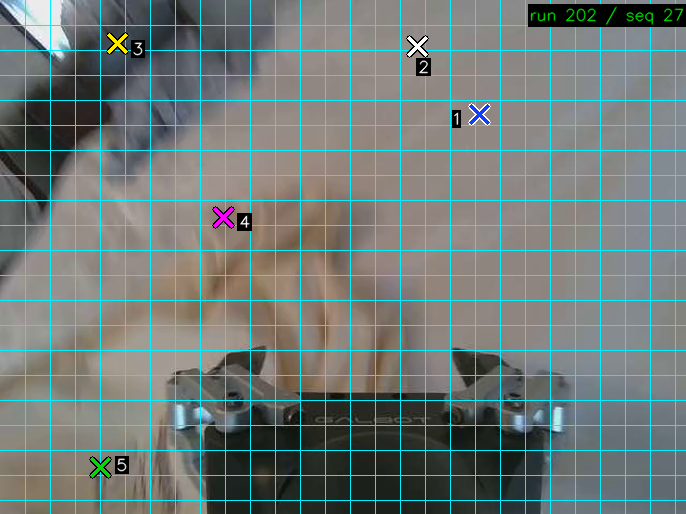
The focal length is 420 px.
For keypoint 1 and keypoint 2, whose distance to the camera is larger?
Keypoint 2 sits farther back.
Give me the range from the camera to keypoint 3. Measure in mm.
That's 2483 mm.
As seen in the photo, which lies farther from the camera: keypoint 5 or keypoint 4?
Keypoint 4 is more distant.
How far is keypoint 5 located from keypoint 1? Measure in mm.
~448 mm
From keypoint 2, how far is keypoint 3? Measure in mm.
Approximately 2616 mm.
